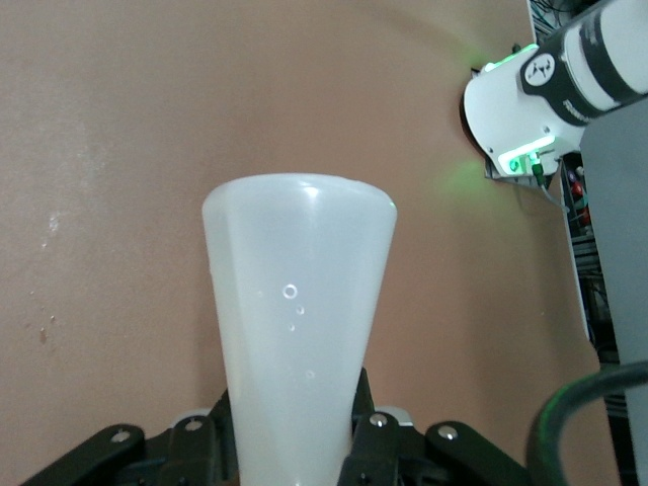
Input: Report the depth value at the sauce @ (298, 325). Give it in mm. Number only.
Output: 114
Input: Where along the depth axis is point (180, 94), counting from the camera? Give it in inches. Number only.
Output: 14.5
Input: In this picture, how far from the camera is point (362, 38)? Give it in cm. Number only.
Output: 50.8
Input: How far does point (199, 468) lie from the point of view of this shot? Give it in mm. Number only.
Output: 90
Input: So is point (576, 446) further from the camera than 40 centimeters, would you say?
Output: yes
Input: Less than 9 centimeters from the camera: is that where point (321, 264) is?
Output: no
